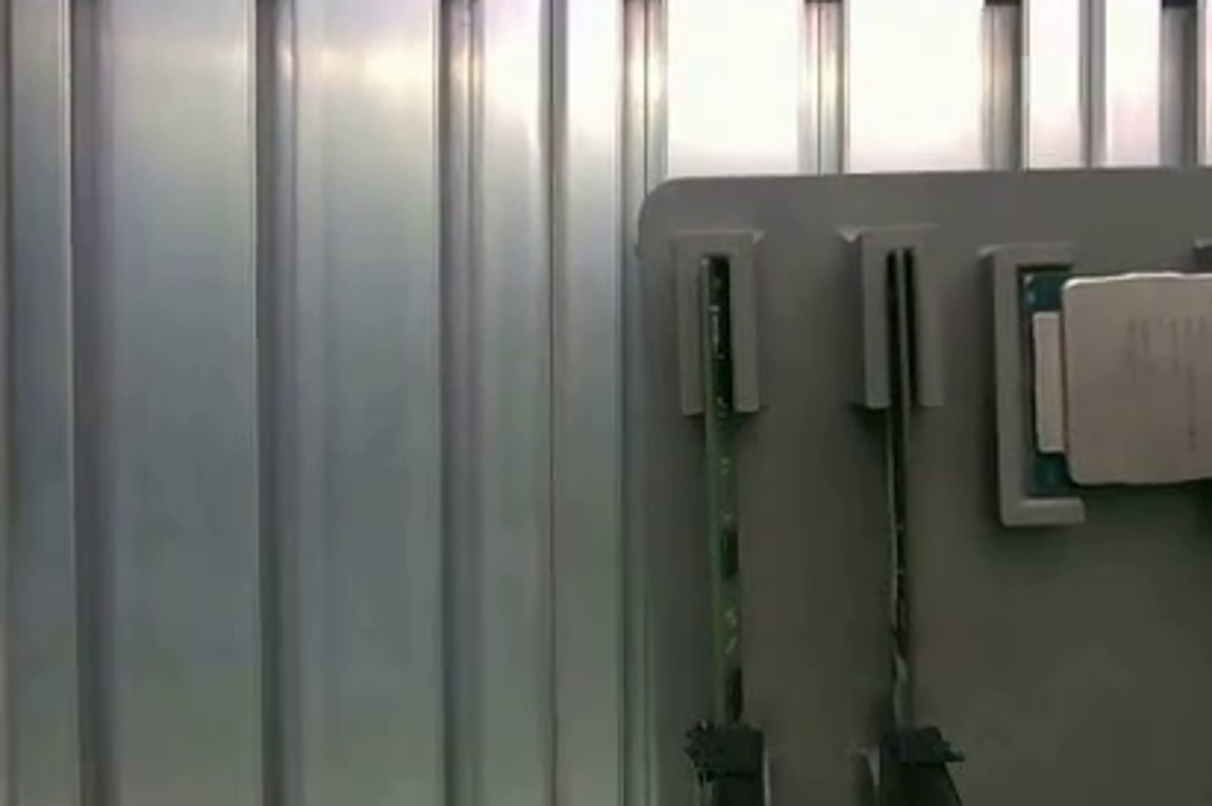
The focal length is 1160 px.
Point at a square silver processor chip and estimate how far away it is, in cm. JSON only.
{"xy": [1151, 342], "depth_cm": 23.7}
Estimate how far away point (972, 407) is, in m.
0.248
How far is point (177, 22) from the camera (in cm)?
24.9
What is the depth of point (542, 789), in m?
0.256
